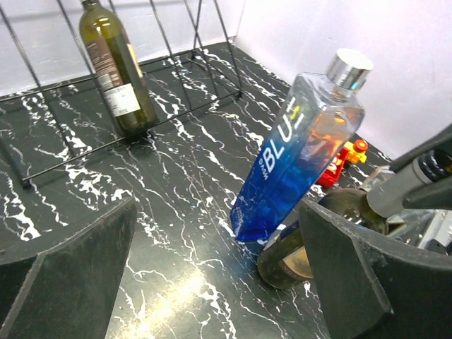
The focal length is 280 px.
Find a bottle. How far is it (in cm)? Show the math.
Pixel: (104, 35)
Edge pixels: (96, 71), (135, 57)
Apparent size = √((135 − 96)² + (71 − 57)²) = 41 px
True size ≈ 7.0 cm
Depth = focal length × true size ÷ apparent size = 280 × 7.0 ÷ 41 = 47.8 cm
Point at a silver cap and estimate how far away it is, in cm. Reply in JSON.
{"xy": [350, 66], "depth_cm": 23.1}
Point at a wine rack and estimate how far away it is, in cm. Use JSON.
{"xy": [234, 90], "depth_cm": 71.7}
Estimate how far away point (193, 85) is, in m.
0.688
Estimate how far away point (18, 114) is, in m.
0.510
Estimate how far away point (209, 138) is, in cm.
58.4
